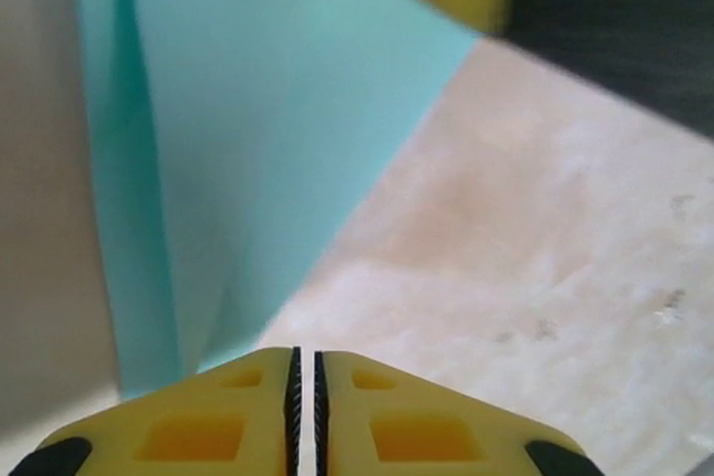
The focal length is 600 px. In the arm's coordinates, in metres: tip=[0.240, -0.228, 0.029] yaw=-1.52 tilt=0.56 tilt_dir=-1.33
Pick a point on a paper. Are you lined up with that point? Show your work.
Paper: at (269, 93)
Spot straight below the gripper: (260, 323)
Error right in the image ≈ 0.002 m
Error up in the image ≈ 0.042 m
Image right, in the arm's axes = (cos(yaw), sin(yaw)) = (cos(-1.52), sin(-1.52)) = (0.051, -0.999)
Image up, in the arm's axes = (-sin(yaw), cos(yaw)) = (0.999, 0.051)
Move = error right × image right + error up × image up = 0.002 × (0.051, -0.999) + 0.042 × (0.999, 0.051) = (0.042, 0.000) m
New position = tip + move = (0.240, -0.228) + (0.042, 0.000) = (0.282, -0.228) m
Length of the move = √(0.042² + 0.000²) = 0.042 m
Lined up (within 0.02 m)? 0.042 ≥ 0.02, so no
